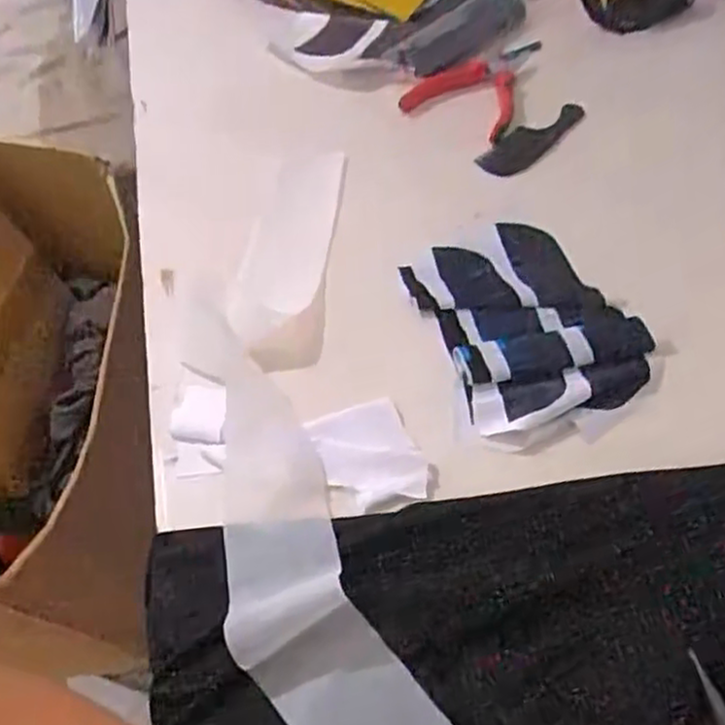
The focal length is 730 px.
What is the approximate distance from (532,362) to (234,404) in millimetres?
219

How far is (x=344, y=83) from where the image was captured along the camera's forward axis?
80.7 cm

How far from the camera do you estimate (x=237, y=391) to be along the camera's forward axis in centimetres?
51.6

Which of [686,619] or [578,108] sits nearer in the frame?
[686,619]

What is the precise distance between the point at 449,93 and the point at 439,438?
429 mm

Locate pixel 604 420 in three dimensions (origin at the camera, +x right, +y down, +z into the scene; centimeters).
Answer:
(16.9, 4.0, 50.5)

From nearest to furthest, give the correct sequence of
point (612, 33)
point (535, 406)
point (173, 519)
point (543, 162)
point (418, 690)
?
point (418, 690), point (173, 519), point (535, 406), point (543, 162), point (612, 33)

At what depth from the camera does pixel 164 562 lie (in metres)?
0.43

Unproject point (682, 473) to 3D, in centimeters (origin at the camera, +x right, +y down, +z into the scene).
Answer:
(20.8, 7.2, 47.1)

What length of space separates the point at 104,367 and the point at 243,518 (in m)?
0.49

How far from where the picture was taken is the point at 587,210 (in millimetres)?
708

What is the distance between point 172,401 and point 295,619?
0.19 meters

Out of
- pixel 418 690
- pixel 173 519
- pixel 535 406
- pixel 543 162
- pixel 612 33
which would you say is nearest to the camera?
pixel 418 690

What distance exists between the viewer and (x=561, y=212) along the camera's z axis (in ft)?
2.33

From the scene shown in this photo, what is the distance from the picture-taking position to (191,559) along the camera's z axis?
43.5 centimetres

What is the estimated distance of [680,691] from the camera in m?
0.39

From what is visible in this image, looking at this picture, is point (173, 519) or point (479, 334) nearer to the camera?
point (173, 519)

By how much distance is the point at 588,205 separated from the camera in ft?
2.32

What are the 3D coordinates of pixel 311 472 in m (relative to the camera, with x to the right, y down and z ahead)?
(-0.032, 0.070, 0.461)

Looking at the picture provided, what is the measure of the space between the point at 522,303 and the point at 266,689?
33.8cm

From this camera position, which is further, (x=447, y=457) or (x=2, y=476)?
(x=2, y=476)

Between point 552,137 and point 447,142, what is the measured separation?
0.11 metres

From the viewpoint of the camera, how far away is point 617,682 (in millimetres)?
396
